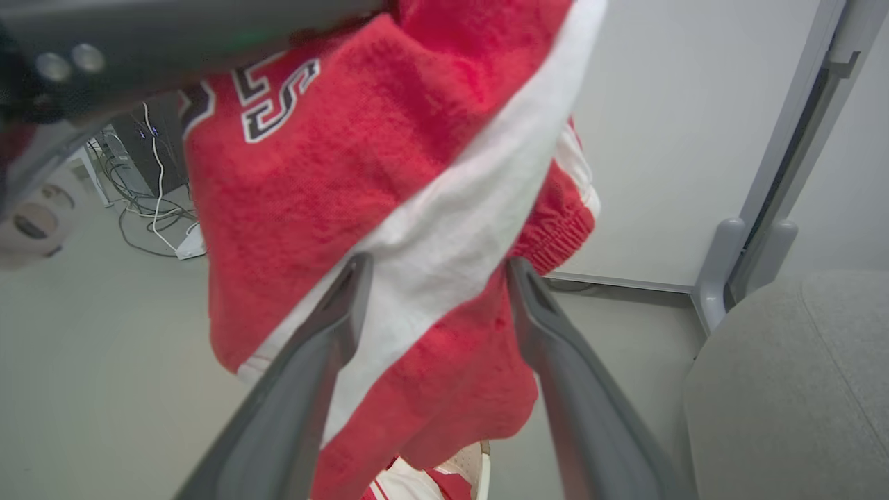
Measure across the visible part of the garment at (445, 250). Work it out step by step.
Actual span ≈ 12.4 cm
Edge pixels: (208, 250), (575, 250)
Apparent span = 575 - 208 = 367 px
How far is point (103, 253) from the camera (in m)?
1.211
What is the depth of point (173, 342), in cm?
81.0
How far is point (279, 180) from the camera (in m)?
0.084
